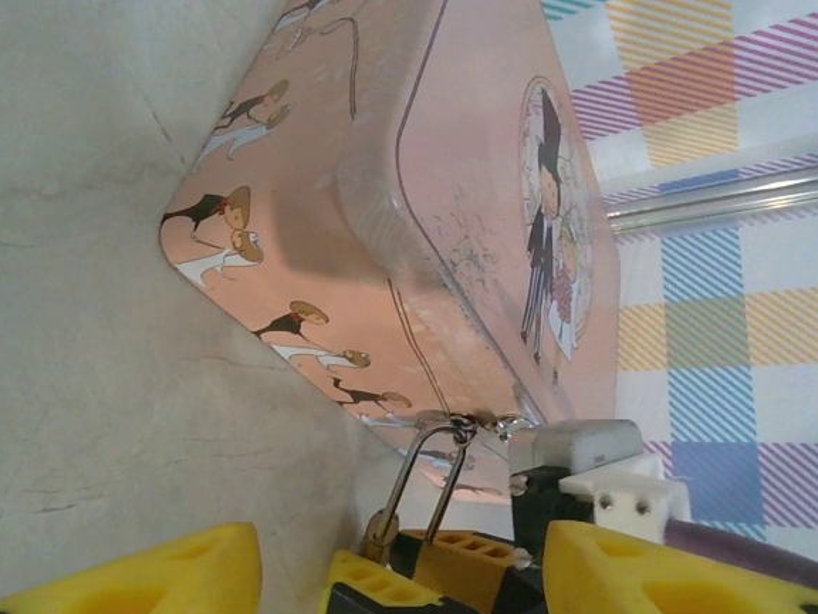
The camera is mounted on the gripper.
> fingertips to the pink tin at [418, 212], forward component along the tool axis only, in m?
About 0.067 metres
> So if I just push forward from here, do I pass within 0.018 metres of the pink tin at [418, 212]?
No
